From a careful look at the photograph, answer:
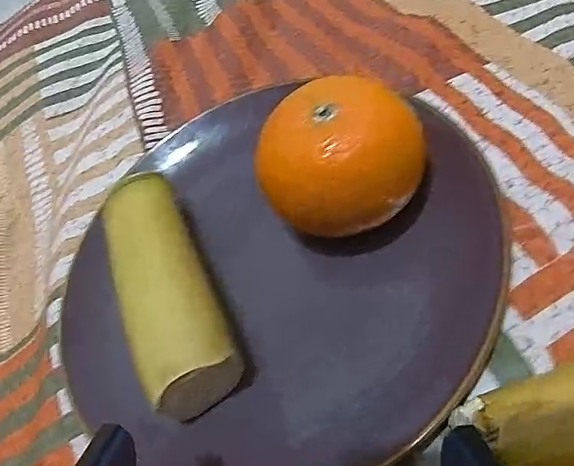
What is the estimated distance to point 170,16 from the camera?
34.4 cm

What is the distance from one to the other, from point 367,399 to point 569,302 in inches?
3.02

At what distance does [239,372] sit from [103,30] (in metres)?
0.356

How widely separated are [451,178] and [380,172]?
3.6 centimetres

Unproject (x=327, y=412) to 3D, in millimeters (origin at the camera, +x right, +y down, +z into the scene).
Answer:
(13, 58, 143)

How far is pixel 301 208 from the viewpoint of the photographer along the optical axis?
162mm

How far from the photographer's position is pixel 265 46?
293 millimetres

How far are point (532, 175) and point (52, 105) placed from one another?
0.335 m

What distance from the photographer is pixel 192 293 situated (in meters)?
0.162

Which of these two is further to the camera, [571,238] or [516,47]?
[516,47]

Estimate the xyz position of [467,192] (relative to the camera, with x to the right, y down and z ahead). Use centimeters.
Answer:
(6.7, -1.7, 16.4)

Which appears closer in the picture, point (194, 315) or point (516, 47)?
point (194, 315)

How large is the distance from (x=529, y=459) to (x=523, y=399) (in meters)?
0.015

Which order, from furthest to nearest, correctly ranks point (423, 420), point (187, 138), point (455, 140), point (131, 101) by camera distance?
point (131, 101), point (187, 138), point (455, 140), point (423, 420)

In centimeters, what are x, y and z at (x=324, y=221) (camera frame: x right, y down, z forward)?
(1.3, -0.4, 16.3)

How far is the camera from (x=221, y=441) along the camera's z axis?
0.483ft

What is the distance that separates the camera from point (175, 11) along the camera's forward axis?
1.140ft

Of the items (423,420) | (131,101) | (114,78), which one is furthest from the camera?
(114,78)

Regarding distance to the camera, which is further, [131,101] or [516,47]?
[131,101]

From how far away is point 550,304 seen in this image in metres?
0.137

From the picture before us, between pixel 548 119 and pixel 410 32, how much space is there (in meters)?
0.104

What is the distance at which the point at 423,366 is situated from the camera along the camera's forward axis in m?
0.138

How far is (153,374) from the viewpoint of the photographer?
0.144 meters
